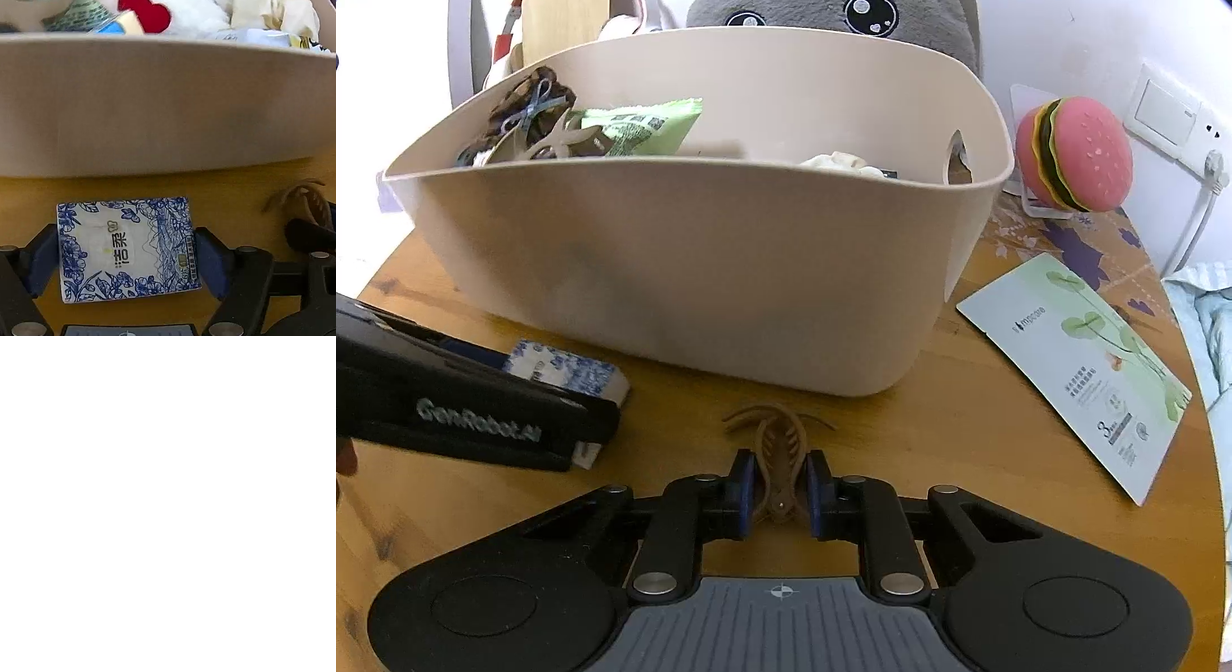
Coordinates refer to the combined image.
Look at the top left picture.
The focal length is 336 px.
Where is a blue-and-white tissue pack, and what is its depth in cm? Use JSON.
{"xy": [123, 251], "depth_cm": 13.0}
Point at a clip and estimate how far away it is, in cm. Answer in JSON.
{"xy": [306, 203], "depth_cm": 17.3}
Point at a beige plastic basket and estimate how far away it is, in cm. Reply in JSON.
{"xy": [111, 111], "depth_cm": 10.1}
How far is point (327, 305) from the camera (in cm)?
6.2
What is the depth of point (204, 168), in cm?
17.3
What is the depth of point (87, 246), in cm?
12.9
